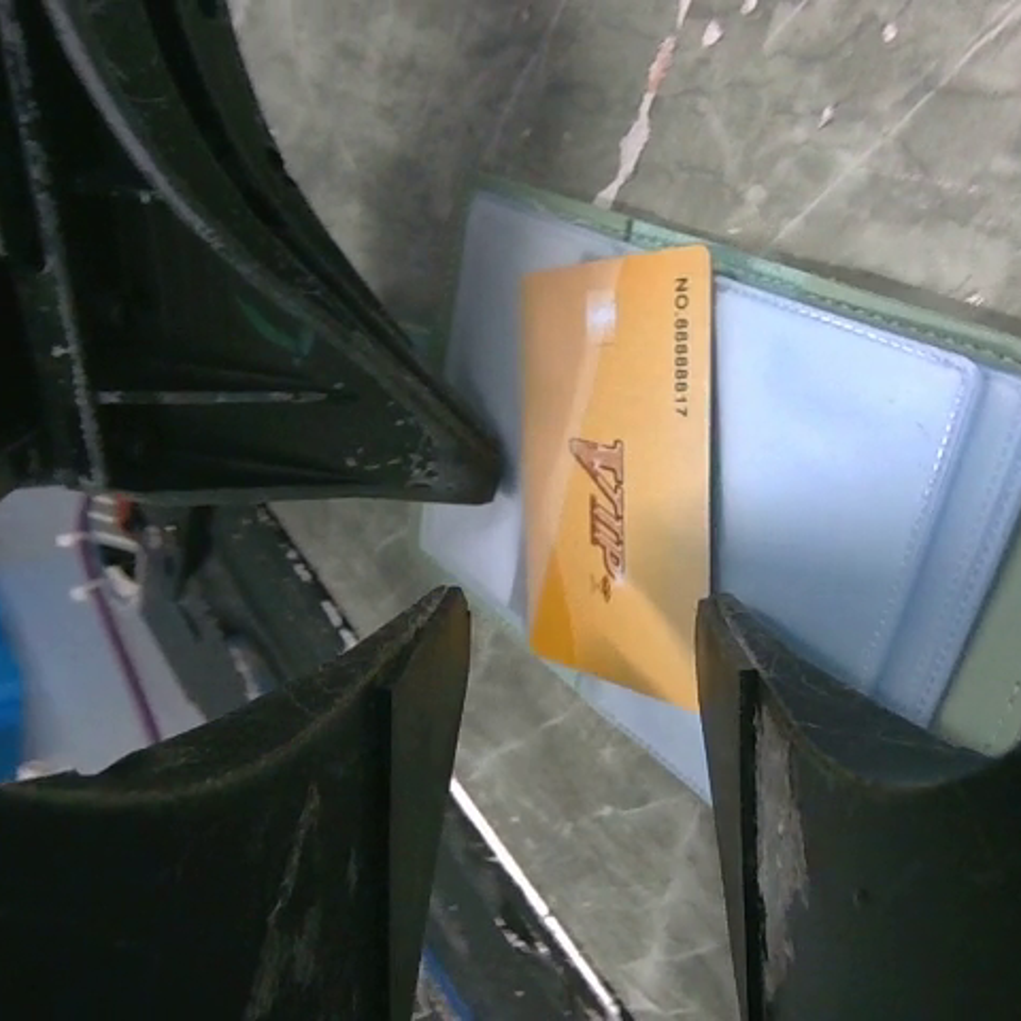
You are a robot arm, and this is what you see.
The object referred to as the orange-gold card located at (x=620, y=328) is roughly 8.4 centimetres long.
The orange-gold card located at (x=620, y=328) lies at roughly 16.1 centimetres from the camera.
